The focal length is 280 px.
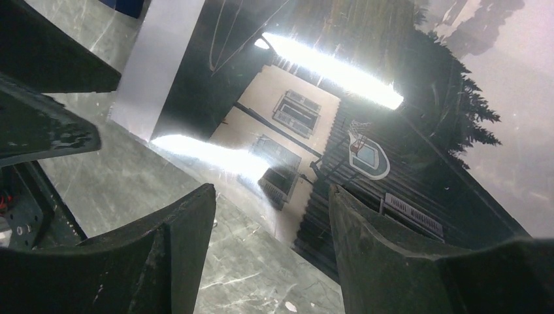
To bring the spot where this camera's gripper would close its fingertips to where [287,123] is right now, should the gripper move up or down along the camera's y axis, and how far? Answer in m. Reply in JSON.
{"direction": "up", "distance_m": 0.037}

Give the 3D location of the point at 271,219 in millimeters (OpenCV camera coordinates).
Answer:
(-7, 39, 174)

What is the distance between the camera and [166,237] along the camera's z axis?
0.087m

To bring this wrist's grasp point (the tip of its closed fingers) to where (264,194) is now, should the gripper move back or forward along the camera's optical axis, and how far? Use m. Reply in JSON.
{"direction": "forward", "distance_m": 0.025}

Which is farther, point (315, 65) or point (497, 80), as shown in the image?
point (315, 65)

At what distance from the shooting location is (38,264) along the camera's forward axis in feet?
0.146

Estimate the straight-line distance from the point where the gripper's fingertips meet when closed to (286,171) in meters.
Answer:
0.022

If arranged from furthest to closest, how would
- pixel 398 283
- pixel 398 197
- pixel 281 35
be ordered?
pixel 281 35 > pixel 398 197 > pixel 398 283

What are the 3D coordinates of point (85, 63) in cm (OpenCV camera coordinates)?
(-13.1, -6.1, 18.8)

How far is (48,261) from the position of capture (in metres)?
0.044

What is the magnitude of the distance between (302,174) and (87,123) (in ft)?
0.355

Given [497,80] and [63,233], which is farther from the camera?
[63,233]

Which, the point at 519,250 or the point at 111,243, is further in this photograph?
the point at 111,243

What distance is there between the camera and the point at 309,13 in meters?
0.154

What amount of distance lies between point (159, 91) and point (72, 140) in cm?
8.7

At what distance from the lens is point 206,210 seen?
0.130 metres

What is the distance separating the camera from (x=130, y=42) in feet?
0.741

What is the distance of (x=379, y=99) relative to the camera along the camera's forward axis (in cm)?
14.1

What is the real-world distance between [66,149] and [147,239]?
0.081m

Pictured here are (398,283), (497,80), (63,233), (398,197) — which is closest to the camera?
(398,283)

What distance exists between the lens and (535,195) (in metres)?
0.118

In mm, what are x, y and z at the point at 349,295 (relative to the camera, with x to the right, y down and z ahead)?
(25, 51, 103)

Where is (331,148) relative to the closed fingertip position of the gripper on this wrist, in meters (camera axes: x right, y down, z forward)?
(0.033, -0.023, 0.005)

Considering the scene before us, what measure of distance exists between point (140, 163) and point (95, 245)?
17.9cm

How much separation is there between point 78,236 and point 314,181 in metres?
0.262

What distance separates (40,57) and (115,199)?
0.410 feet

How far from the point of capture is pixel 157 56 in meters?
0.203
